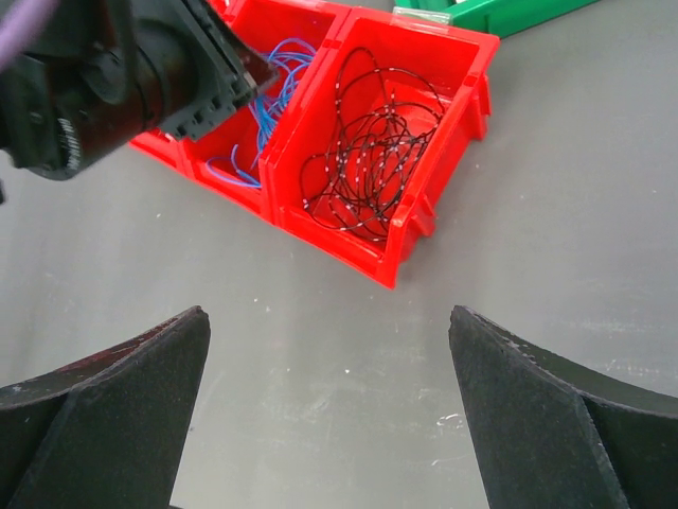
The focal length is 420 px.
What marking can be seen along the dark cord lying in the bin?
The dark cord has small white marks spaced along it.
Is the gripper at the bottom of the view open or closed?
The gripper is open, with its two fingers spread apart.
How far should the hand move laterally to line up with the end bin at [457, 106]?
8.2 centimeters right
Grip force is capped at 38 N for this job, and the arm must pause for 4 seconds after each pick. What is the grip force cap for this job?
The grip force is capped at 38 N.
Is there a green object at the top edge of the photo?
Yes, part of a green object can be seen at the top edge.
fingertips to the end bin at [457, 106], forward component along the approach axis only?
16.9 centimeters
